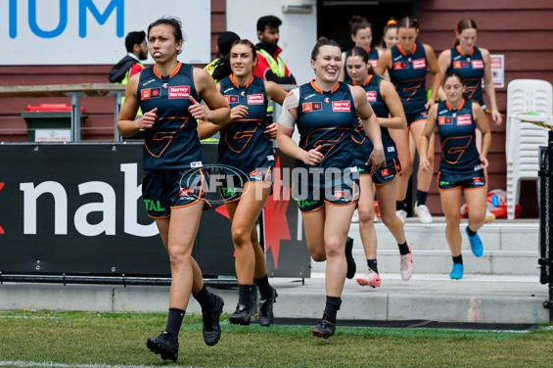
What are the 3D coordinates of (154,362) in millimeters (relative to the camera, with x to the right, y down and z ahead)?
(-789, 1151, 12279)

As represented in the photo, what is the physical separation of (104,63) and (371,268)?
10.2 m

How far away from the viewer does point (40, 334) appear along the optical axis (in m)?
14.6

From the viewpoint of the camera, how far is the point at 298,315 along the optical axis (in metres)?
17.2

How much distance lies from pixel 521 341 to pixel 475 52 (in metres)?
10.2

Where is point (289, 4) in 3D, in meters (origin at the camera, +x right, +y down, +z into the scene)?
(0.18, -2.55, 27.03)

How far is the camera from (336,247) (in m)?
14.2

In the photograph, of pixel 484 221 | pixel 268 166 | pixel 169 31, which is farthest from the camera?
pixel 484 221

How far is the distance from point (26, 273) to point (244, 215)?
3.74 meters

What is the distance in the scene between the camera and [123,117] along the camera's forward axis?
13.2 metres

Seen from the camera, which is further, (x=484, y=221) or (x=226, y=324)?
(x=484, y=221)

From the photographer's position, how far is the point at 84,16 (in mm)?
27570

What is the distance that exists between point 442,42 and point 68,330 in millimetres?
12945

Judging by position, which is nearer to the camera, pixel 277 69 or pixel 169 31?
pixel 169 31

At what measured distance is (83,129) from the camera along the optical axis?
2762 centimetres

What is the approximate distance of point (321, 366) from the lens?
39.4 feet

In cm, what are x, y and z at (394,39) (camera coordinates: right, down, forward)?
(149, -182, 2402)

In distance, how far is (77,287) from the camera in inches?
720

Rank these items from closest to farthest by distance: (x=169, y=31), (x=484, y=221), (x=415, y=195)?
(x=169, y=31)
(x=484, y=221)
(x=415, y=195)

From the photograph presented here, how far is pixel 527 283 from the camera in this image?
767 inches

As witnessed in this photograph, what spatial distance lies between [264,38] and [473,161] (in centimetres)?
265

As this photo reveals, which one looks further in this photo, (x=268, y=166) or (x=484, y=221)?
(x=484, y=221)

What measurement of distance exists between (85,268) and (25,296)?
65 cm
